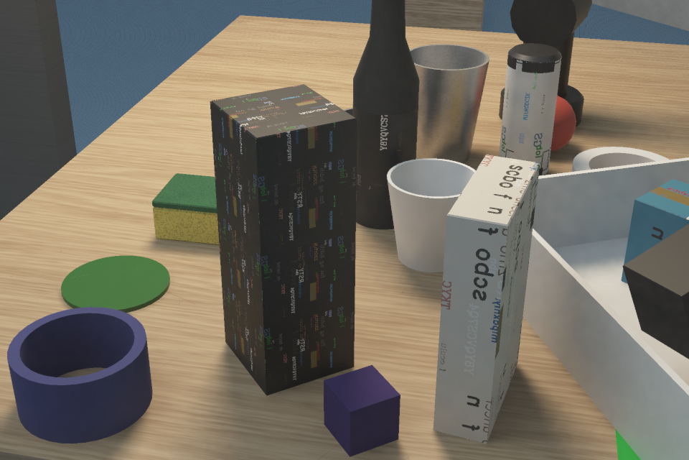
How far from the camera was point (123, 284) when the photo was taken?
2.615ft

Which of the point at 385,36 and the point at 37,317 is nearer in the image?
the point at 37,317

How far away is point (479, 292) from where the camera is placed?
0.58m

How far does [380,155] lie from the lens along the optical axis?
86.0cm

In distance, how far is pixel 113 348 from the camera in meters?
0.69

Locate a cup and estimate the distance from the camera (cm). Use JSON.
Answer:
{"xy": [423, 211], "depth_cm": 78.9}

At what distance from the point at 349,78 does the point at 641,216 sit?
589 mm

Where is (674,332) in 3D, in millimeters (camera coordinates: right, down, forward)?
(215, 67, 616)

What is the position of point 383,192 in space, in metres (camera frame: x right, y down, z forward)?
(0.036, -0.034, 0.877)

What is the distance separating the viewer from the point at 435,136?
1004mm

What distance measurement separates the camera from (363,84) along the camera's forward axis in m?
0.84

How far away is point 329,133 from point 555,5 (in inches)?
20.87

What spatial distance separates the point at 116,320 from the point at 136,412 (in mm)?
70

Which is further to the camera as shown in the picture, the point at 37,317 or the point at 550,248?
the point at 37,317

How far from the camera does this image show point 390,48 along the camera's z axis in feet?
2.71

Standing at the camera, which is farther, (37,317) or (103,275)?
(103,275)

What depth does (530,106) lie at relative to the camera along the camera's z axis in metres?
0.95

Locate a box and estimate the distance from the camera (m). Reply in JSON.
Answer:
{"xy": [286, 233], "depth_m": 0.621}

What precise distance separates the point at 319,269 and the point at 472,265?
0.12m
